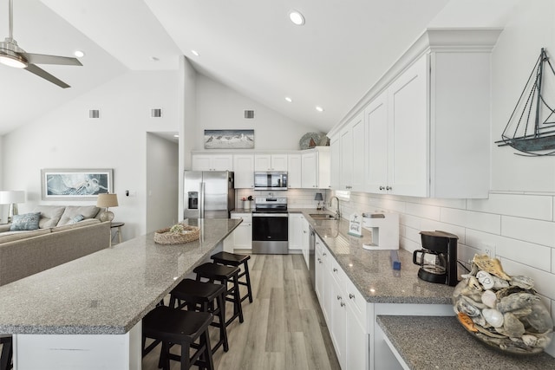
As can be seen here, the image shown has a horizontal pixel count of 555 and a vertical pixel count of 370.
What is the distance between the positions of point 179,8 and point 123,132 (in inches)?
137

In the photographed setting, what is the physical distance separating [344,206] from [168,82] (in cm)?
475

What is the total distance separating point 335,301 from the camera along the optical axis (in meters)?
2.01

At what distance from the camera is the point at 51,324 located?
94 centimetres

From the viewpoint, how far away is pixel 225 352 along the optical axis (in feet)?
6.95

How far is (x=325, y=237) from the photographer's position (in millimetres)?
2500

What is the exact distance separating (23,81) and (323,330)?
658 cm

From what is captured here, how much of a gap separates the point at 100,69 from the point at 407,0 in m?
5.97

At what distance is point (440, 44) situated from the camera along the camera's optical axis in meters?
1.24

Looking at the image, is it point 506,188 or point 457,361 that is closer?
point 457,361

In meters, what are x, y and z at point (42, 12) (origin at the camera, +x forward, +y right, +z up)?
(3.71, -3.55, 2.61)

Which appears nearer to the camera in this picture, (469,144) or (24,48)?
(469,144)

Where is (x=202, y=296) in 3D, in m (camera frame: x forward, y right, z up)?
(1.87, -0.57, -0.85)

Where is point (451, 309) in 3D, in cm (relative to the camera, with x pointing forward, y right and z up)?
(121, 86, -62)

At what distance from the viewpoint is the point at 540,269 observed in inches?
39.3

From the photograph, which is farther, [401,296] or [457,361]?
[401,296]

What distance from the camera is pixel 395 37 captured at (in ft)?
6.04

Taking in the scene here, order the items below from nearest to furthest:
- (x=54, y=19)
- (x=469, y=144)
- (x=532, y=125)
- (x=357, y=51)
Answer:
(x=532, y=125), (x=469, y=144), (x=357, y=51), (x=54, y=19)

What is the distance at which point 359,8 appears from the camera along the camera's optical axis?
5.74 ft

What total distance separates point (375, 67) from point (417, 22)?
24.3 inches

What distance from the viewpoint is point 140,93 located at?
18.4 feet

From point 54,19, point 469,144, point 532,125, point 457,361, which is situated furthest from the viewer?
point 54,19

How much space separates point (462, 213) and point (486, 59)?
0.84 m
